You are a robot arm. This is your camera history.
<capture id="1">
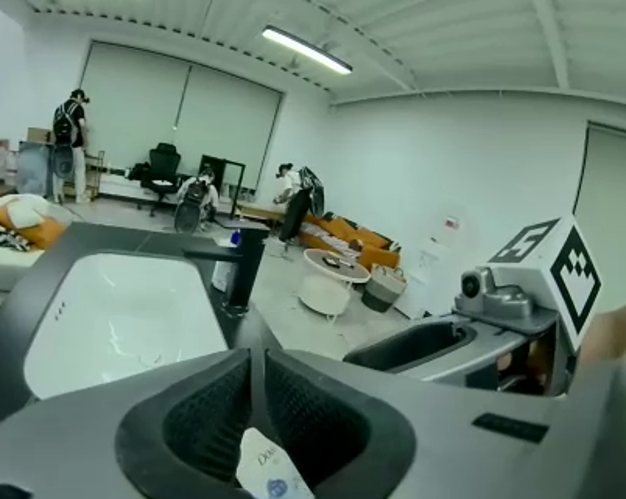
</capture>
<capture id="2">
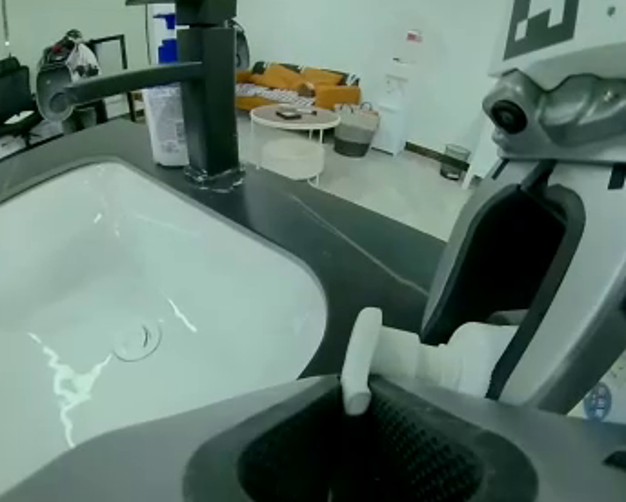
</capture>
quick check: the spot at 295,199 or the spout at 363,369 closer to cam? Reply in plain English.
the spout at 363,369

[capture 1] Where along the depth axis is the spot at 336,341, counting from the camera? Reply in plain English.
That's 1.99 metres.

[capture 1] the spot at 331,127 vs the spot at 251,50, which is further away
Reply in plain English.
The spot at 331,127 sits farther back.

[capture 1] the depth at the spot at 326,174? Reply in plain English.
It's 4.80 metres away.

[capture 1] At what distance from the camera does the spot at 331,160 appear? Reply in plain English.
Approximately 4.74 metres.

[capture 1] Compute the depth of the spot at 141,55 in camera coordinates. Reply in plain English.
I'd estimate 2.59 metres.

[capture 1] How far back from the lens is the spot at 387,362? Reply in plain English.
I'd say 0.18 metres.

